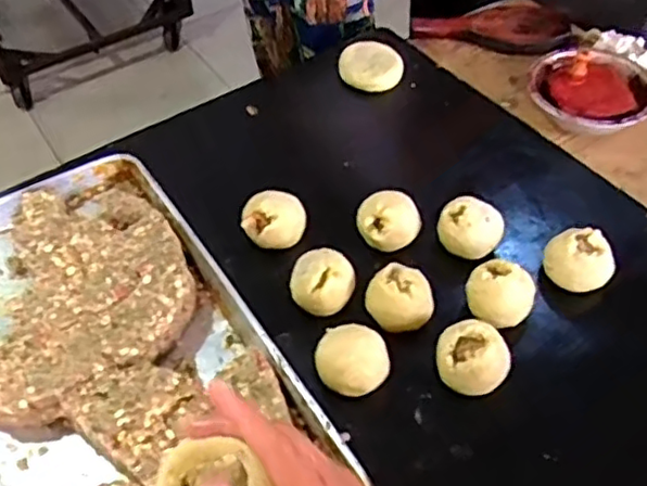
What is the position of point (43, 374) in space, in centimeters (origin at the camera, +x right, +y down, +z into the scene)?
(-29.0, 13.7, 71.0)

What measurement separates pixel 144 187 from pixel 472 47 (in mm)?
607

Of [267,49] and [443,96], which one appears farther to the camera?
[267,49]

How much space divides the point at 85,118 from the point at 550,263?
5.845 feet

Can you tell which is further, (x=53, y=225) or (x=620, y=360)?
(x=53, y=225)

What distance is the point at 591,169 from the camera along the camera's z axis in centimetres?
96.9

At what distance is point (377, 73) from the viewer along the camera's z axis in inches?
42.57

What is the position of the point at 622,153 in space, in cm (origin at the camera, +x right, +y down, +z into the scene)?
(43.4, -13.0, 99.3)

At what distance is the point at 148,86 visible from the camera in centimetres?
215.4

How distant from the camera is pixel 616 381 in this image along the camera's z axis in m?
0.758

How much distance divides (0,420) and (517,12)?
3.234 feet

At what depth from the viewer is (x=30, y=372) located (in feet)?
2.344

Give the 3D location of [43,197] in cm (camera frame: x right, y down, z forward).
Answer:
(-35.7, -5.8, 87.4)

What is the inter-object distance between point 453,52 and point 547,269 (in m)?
0.493

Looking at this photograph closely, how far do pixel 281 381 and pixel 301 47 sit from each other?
0.827 metres

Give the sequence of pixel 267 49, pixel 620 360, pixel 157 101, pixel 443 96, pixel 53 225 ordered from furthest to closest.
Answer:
pixel 157 101 > pixel 267 49 > pixel 443 96 > pixel 53 225 > pixel 620 360

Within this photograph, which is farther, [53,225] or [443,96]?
[443,96]

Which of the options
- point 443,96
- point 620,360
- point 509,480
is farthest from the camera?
point 443,96

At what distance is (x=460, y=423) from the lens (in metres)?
0.726

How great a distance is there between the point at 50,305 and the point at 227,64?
1.760 m

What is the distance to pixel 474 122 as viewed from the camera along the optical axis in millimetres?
1003

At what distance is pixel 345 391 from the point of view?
0.733m

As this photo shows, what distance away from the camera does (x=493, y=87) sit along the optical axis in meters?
1.115
